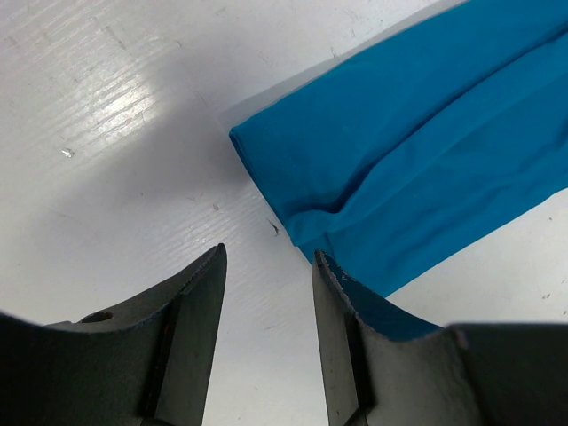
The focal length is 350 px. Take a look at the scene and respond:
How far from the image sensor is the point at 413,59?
20.2 cm

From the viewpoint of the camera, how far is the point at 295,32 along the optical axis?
7.37 inches

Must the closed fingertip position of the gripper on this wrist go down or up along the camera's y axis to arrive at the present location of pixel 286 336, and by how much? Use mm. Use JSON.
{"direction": "down", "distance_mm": 73}

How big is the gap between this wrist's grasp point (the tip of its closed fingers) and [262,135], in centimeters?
7.5

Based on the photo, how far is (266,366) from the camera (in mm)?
262

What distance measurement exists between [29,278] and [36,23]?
0.131 m

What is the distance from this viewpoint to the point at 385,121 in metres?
0.207

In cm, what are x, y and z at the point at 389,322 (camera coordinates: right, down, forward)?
(2.3, 2.3, 7.5)

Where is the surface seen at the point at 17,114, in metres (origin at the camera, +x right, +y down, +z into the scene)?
(-0.129, -0.049, 0.166)

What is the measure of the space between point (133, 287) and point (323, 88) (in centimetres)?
16.3

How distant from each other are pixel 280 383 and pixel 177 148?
0.643ft

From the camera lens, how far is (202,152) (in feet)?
0.642

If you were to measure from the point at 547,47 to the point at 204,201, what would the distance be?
23.6 centimetres

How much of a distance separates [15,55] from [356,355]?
0.636 feet

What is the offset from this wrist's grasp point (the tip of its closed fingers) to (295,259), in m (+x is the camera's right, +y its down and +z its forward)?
(0.014, 0.012, 0.088)

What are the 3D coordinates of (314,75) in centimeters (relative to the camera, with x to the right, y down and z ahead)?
(1.8, -8.0, 19.8)

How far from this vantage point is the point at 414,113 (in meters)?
0.211

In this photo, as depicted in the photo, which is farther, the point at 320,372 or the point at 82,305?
the point at 320,372

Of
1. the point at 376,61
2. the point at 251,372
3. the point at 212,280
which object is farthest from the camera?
the point at 251,372

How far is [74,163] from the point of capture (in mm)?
180

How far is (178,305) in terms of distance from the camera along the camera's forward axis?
0.085 meters

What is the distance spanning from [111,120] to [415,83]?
17.2 centimetres

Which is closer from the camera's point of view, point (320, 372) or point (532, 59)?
point (532, 59)

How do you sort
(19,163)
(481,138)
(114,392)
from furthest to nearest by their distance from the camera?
1. (481,138)
2. (19,163)
3. (114,392)

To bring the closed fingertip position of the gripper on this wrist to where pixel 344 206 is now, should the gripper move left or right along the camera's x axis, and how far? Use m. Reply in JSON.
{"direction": "right", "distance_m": 0.044}

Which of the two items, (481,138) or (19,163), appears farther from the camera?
(481,138)

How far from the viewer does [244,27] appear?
180mm
